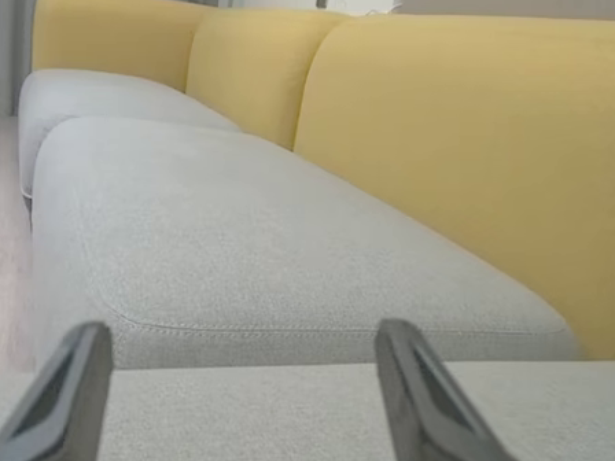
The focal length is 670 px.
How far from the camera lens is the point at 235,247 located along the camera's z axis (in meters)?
0.708

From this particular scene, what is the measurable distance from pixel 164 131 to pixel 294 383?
3.262 ft

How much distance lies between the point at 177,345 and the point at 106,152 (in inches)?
23.80

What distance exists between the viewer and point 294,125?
1760mm

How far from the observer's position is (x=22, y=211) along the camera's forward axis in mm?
1886

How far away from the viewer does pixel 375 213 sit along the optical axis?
0.994 meters

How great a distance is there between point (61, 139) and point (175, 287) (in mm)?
789

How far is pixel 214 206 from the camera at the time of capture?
838 millimetres

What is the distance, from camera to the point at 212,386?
1.326 ft

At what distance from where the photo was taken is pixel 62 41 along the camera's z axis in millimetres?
2602

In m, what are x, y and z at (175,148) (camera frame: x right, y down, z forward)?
(-0.232, -0.141, 1.164)

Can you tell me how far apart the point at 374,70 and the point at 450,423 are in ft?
4.431

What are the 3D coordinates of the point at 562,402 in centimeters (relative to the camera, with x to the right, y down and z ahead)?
(17.1, 11.7, 46.2)

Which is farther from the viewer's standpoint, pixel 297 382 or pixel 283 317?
pixel 283 317

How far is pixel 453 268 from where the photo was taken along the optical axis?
806 mm

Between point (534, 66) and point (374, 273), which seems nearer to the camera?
point (374, 273)

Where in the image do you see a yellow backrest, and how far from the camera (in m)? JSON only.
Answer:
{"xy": [567, 165], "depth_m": 0.881}

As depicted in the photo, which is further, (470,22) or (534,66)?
(470,22)
